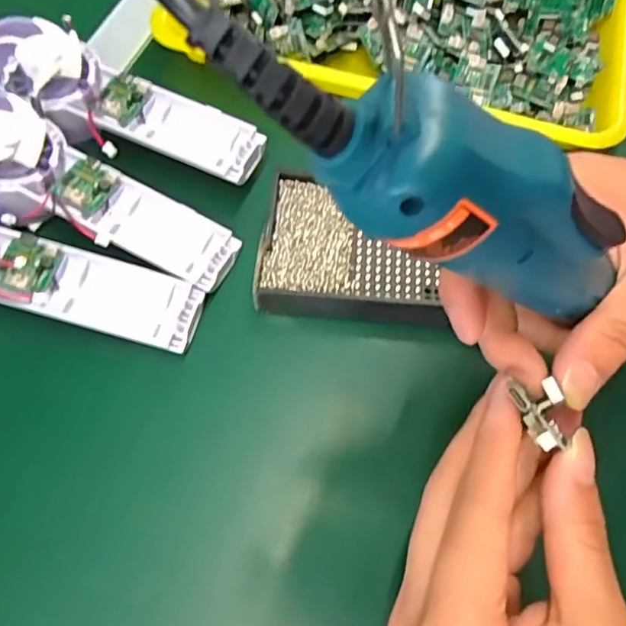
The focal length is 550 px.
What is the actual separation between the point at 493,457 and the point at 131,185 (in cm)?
26.4

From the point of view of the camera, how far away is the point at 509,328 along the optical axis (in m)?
0.198

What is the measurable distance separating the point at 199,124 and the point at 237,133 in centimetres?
2.5

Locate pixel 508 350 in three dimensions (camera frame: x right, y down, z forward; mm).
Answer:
(70, 14, 194)

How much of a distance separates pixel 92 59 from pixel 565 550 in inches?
15.02

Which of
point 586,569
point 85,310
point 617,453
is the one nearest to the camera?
point 586,569

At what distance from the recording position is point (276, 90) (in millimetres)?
106

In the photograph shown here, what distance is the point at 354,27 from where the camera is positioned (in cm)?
40.9

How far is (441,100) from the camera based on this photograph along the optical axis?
0.114 metres

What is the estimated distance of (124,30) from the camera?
0.501 m

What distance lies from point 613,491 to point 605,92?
0.274m

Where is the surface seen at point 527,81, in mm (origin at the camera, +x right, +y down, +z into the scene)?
(149, -160, 380)

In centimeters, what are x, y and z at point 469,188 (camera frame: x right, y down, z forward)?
(3.4, -2.7, 12.0)

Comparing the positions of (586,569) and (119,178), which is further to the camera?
(119,178)

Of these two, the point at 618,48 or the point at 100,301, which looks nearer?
the point at 100,301

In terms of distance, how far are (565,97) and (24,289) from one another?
1.212 feet

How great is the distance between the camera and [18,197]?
1.044 ft

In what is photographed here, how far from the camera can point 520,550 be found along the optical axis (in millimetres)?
196

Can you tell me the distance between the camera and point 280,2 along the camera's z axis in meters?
0.392

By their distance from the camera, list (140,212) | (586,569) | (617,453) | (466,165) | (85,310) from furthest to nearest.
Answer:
(617,453) > (140,212) > (85,310) > (586,569) > (466,165)

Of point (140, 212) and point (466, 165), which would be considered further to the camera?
point (140, 212)

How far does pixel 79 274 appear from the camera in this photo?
31.3 cm

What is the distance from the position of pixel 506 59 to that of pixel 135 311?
0.972ft
